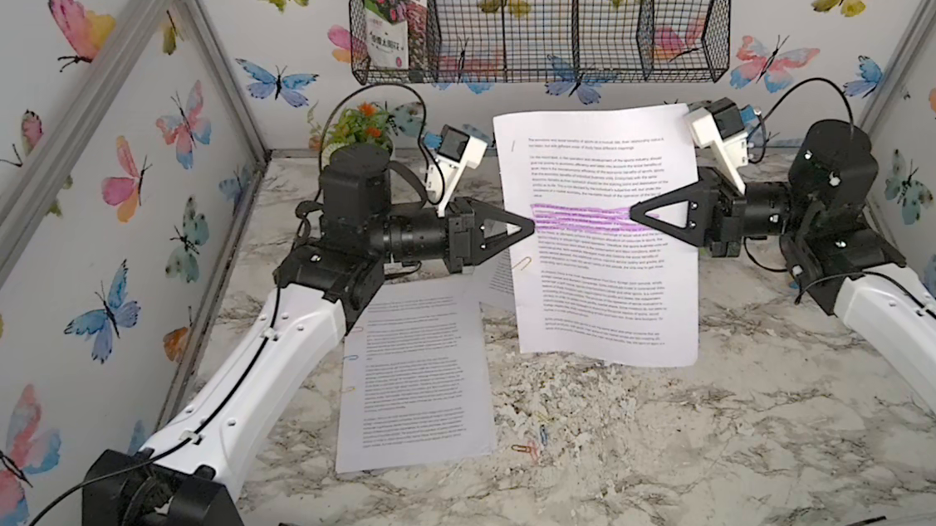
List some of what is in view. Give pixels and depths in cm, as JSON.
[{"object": "colourful seed packet booklet", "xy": [388, 6], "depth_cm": 91.6}, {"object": "black wire basket", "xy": [488, 15], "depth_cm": 99.4}]
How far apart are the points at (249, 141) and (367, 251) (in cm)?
73.8
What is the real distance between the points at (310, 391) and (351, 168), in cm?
48.1
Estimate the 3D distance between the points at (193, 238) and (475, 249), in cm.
64.4
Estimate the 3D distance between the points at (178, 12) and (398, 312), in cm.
59.0
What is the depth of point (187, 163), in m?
1.04
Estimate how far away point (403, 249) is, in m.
0.64
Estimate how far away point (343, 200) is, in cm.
57.9
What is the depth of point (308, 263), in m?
0.58
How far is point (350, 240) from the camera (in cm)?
60.4
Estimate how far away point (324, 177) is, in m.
0.57
